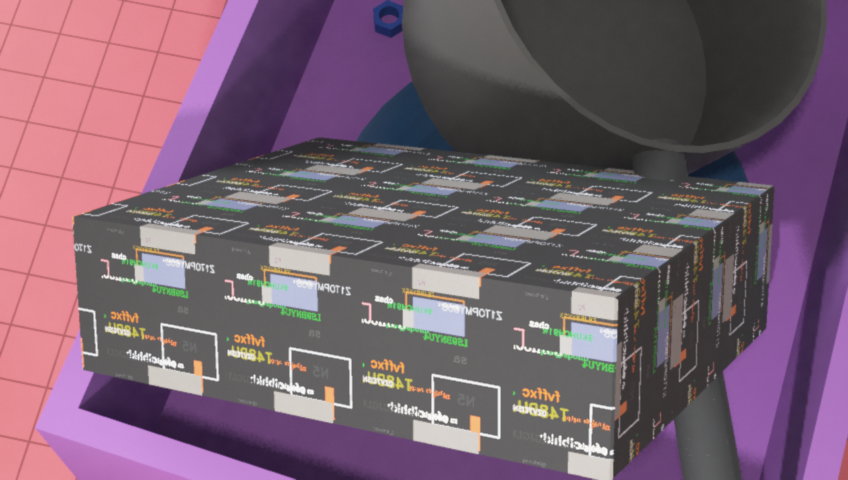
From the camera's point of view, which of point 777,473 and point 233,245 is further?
point 777,473

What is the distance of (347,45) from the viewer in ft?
2.568

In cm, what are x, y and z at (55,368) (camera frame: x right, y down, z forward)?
(-17.7, 6.2, 71.3)

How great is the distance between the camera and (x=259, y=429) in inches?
27.47

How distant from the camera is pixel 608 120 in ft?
2.345

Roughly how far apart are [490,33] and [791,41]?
157 mm

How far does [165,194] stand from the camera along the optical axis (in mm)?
587

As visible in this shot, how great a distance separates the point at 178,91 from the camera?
2.542 ft

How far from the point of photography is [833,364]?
0.587 meters

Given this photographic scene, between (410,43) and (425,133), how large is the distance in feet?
0.251

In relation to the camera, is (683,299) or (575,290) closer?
(575,290)

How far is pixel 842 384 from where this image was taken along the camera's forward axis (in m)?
0.584

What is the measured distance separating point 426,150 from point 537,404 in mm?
215

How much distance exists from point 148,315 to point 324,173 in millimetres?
111

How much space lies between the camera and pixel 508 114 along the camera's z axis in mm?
632

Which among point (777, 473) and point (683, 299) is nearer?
point (683, 299)

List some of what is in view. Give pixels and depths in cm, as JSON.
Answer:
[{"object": "box", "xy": [433, 295], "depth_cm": 48.4}]

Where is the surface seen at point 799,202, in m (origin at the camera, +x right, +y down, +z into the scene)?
(0.188, -0.019, 0.745)
